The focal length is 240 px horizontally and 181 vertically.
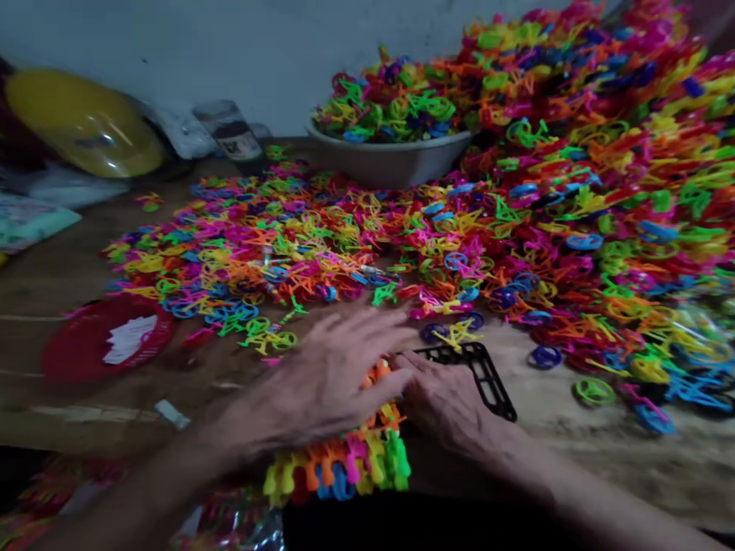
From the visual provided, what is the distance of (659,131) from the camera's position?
0.236 m

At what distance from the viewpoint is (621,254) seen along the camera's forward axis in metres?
0.259

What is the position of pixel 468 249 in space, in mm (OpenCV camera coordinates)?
(136, -46, 314)

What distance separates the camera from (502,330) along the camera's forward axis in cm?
30.5

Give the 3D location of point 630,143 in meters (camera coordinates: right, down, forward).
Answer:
(0.288, -0.192, 0.242)

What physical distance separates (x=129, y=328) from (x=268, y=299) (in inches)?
8.02

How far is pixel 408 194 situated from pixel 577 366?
17.13 inches

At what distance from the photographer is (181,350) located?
0.351 m

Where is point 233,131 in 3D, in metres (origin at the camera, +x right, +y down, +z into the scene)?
(-0.275, -0.396, 0.511)

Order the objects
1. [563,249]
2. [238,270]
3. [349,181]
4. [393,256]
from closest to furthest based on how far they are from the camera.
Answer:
[563,249] < [238,270] < [393,256] < [349,181]

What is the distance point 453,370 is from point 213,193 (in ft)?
2.070

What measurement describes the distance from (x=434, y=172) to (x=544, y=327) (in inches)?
15.43

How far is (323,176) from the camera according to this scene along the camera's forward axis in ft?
1.707

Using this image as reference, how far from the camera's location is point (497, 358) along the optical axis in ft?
0.919

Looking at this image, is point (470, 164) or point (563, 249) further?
point (470, 164)

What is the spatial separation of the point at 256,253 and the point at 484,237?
325 millimetres

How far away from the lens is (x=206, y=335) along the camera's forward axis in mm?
352

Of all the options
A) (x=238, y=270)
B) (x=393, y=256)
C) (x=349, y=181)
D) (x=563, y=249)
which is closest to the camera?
(x=563, y=249)

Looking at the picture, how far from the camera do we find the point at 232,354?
0.333 m

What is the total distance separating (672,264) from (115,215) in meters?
1.000

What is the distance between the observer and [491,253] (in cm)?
33.7
